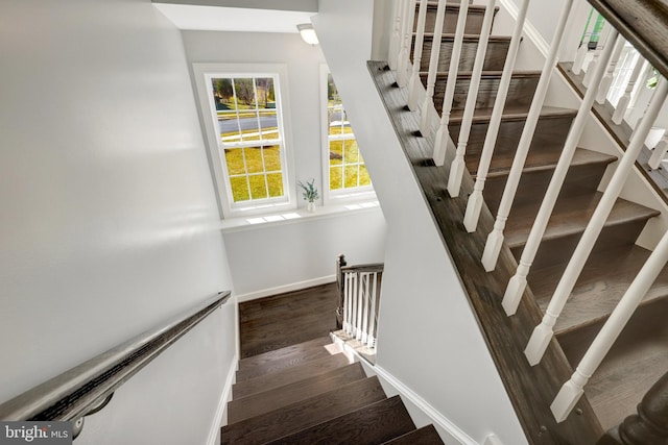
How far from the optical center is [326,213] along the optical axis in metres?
3.59

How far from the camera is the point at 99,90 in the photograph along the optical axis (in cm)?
96

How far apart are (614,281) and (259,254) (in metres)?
3.15

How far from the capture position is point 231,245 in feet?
11.1

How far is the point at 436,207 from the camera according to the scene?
0.99 metres

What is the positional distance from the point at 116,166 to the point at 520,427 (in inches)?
57.8

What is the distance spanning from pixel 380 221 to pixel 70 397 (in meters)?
3.60

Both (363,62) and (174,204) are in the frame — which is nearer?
(363,62)

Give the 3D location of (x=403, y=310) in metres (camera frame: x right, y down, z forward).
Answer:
(0.32, 0.40, 1.34)

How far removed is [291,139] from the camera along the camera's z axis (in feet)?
10.8

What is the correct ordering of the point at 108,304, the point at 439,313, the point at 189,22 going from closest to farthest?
the point at 108,304
the point at 439,313
the point at 189,22

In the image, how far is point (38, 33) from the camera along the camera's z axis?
70cm

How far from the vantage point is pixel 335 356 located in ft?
8.64

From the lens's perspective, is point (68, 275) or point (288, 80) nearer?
point (68, 275)

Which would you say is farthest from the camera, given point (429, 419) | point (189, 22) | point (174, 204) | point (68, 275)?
point (189, 22)

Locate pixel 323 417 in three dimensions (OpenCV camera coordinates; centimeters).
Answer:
(-6, 112, 168)

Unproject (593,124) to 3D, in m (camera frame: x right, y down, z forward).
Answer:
(1.27, -0.48, 1.43)

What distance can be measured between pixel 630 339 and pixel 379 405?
3.64 feet

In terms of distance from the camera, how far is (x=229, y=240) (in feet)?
11.0

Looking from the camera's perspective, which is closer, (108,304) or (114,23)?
(108,304)

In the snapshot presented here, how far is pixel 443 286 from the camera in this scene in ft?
3.34

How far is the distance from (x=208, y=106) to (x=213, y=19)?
1.14 meters

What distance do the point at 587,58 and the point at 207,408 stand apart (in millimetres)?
3077
